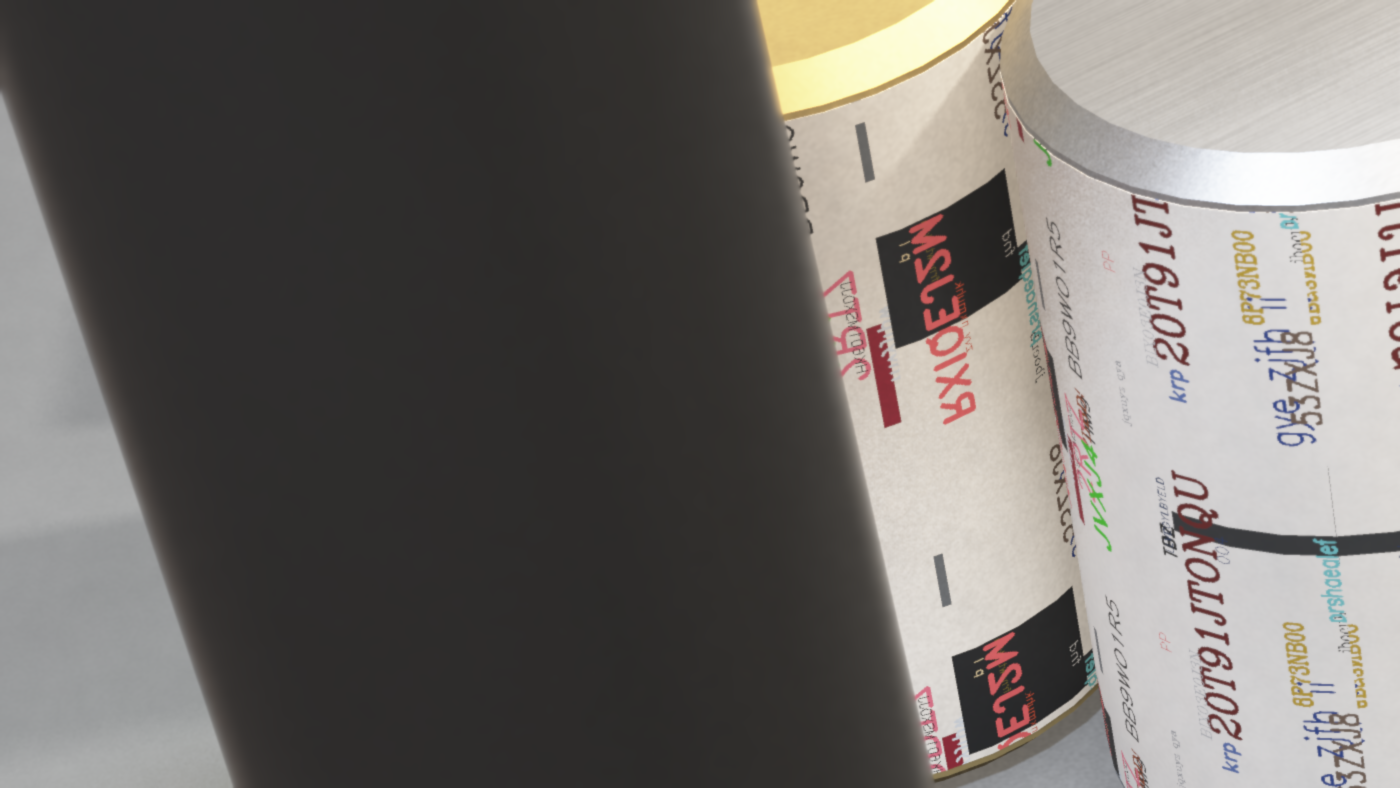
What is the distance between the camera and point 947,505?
2.017ft

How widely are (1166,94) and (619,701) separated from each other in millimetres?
284

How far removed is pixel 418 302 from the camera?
0.269 meters

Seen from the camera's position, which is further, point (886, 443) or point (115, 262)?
point (886, 443)

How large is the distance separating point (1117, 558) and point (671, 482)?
0.319m

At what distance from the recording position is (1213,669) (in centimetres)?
59.3

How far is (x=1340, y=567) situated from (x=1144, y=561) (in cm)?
2.6

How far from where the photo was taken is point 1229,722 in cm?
59.7

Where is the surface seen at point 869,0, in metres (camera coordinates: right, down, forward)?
(0.020, -0.046, 0.587)

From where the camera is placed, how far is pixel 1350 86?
556 millimetres

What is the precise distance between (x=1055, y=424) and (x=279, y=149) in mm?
364

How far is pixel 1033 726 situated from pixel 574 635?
1.182 ft

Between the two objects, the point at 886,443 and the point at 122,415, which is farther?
the point at 886,443

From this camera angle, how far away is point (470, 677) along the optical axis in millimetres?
284

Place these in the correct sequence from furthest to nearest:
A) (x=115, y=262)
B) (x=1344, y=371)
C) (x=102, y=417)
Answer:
(x=102, y=417)
(x=1344, y=371)
(x=115, y=262)

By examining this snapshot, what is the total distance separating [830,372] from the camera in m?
0.297

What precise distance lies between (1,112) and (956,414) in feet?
1.355

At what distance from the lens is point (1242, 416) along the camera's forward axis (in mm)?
566

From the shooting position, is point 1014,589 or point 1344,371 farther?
point 1014,589

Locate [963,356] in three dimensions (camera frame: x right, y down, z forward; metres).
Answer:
(0.032, -0.004, 0.605)

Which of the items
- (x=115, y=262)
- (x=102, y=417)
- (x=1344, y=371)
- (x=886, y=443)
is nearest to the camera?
(x=115, y=262)

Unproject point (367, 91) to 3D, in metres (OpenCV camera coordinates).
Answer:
(-0.017, -0.016, 0.262)

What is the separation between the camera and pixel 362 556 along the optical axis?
0.280 metres
